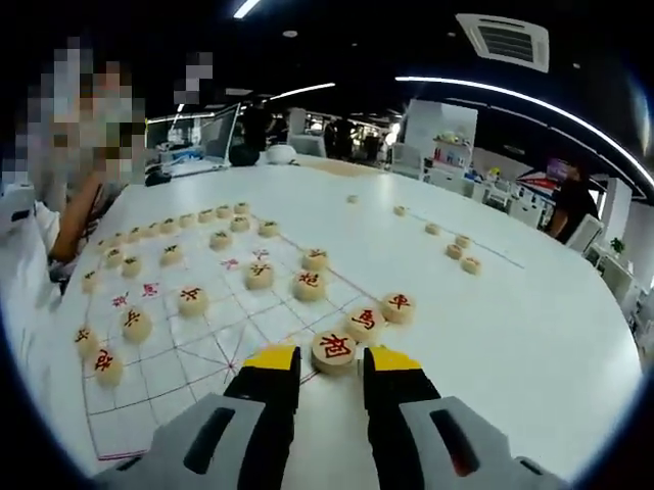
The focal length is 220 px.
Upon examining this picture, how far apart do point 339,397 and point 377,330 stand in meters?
0.053

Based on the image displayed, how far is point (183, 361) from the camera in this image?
10.0 cm

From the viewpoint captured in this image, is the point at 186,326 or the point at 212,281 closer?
the point at 186,326

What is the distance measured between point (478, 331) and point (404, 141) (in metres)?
5.130

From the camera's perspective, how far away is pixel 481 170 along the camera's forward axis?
379.7cm

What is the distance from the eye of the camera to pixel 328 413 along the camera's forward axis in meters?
0.091

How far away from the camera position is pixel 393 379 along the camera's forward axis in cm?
7.4

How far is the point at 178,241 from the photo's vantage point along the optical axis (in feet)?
0.745

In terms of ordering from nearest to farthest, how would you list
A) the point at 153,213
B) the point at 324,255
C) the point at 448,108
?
the point at 324,255
the point at 153,213
the point at 448,108

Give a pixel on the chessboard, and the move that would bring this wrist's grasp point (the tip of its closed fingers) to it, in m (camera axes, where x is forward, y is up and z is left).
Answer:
[204,352], offset (-0.016, -0.013, 0.093)

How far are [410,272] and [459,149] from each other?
392.5 centimetres

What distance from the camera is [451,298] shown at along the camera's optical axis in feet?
0.619

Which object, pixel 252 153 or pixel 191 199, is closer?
pixel 191 199

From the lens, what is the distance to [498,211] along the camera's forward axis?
0.663 meters

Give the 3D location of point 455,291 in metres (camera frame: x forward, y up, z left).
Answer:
(0.200, -0.047, -0.133)

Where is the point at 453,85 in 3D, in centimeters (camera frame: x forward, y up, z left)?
(295.4, 335.0, -252.4)

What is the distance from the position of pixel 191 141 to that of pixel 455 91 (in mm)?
6491

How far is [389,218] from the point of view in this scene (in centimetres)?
37.8
